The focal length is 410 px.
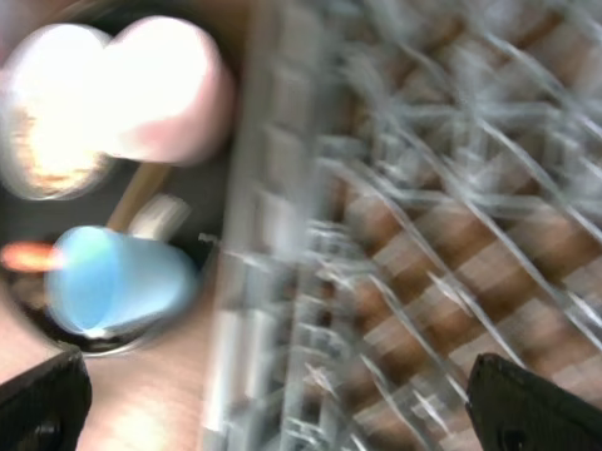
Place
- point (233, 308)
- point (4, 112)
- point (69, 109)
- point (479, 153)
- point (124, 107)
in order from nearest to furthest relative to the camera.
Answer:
point (233, 308) < point (479, 153) < point (124, 107) < point (69, 109) < point (4, 112)

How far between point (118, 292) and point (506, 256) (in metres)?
0.251

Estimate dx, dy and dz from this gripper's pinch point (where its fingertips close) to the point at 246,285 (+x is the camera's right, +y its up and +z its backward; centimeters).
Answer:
(-2.7, 0.0, -13.9)

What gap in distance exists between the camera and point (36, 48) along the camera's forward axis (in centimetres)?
43.2

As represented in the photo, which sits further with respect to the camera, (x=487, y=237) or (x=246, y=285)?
(x=487, y=237)

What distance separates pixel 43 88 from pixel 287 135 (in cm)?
35.4

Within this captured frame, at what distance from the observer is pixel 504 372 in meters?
0.084

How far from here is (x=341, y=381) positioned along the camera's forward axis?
291mm

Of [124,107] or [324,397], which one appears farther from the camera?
[124,107]

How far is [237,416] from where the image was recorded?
0.235 m

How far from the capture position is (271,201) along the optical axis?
25.1 centimetres

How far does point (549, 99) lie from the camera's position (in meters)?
0.243

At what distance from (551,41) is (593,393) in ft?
0.670

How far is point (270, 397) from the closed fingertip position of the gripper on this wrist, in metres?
0.200

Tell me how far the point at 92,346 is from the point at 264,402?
21.0 centimetres

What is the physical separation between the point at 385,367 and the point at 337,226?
0.334ft

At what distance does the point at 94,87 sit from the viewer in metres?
0.345

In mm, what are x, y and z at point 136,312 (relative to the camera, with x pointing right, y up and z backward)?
(-123, -65, -297)

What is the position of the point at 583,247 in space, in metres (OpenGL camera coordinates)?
(0.161, -0.013, -0.239)

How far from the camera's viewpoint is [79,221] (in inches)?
16.24

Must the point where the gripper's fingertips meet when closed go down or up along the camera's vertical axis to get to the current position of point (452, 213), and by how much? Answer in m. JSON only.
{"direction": "up", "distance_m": 0.042}

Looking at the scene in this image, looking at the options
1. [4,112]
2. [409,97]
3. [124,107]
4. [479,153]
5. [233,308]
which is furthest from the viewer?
[4,112]

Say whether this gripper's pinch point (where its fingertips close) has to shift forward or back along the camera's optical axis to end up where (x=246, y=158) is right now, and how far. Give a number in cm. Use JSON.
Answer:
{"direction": "forward", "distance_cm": 12.8}

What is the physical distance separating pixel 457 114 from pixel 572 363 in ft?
0.530

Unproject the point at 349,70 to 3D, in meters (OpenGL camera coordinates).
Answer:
(0.035, 0.113, -0.298)

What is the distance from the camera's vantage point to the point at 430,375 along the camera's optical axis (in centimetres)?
26.7
